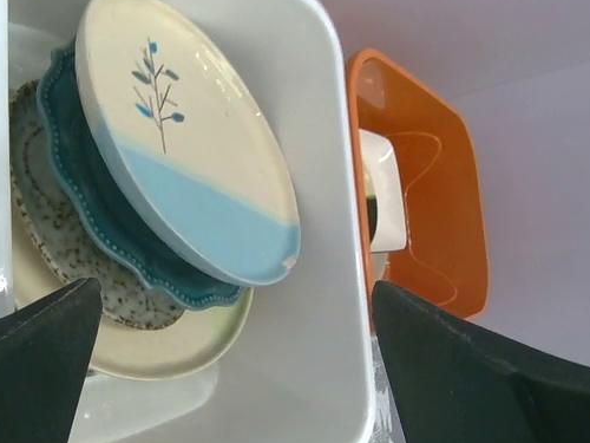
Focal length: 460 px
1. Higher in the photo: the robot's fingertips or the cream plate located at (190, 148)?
the cream plate located at (190, 148)
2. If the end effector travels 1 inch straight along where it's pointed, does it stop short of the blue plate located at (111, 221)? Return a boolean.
true
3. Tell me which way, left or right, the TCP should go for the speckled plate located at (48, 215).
left
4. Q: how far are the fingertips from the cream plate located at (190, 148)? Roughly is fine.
6 inches
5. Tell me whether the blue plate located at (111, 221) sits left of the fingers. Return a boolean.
true
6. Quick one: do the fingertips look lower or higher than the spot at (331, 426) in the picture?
higher
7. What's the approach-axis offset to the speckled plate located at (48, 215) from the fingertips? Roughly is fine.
4 inches
